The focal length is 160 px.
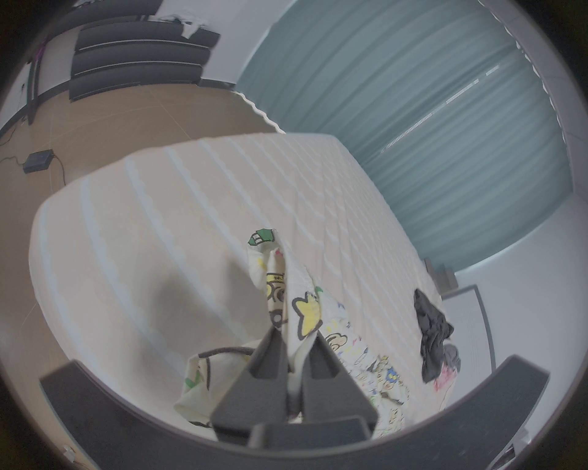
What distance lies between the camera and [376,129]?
1.117 metres

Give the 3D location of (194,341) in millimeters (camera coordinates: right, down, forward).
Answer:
(-111, 121, 140)

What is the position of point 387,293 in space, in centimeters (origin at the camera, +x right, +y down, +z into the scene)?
(32.7, 20.3, 48.3)

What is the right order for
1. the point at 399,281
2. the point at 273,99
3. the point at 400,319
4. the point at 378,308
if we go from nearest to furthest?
the point at 378,308 < the point at 400,319 < the point at 399,281 < the point at 273,99

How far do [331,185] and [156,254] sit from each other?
53.8 centimetres

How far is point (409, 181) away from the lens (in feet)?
3.973

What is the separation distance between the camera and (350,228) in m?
0.499

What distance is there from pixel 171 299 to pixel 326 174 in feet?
1.932

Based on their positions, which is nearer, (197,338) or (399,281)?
(197,338)

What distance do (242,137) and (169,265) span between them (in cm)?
36.5

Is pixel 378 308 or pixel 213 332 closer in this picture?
pixel 213 332

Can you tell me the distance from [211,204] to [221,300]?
14.5 centimetres

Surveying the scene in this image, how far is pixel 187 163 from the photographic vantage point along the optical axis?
0.767 ft

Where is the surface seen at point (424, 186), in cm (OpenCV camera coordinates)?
(119.8, -44.2, 116.3)

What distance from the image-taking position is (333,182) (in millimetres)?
584

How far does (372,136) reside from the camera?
46.14 inches

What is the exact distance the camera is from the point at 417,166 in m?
1.111

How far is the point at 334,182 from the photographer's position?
591 mm

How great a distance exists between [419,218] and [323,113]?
1.377m

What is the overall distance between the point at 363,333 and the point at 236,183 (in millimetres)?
426

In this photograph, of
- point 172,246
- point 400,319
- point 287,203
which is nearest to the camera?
point 172,246

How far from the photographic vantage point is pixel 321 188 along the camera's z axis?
49.1 cm

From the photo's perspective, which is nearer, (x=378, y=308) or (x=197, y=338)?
(x=197, y=338)
